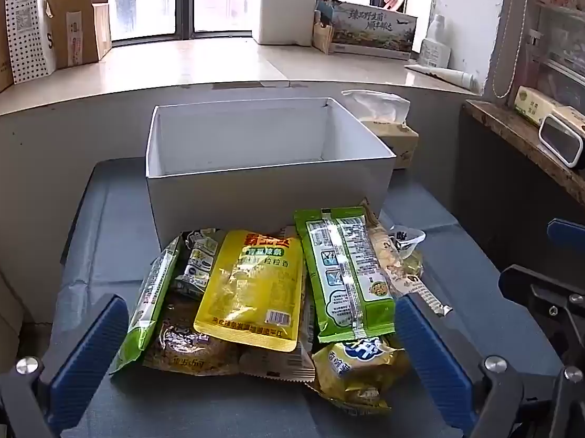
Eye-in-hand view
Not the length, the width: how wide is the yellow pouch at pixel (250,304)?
87 millimetres.
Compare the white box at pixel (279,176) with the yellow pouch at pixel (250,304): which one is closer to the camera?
The yellow pouch.
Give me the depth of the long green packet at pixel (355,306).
259 millimetres.
